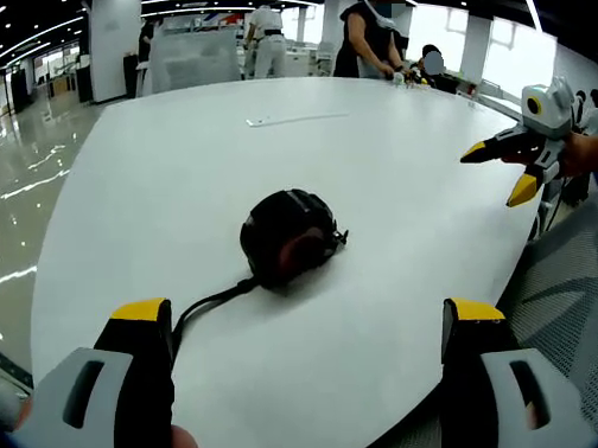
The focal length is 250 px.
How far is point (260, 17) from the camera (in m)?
2.149
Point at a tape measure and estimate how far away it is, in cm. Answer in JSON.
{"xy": [288, 237], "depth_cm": 19.3}
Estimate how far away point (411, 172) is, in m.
0.455
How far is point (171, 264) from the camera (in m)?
0.227
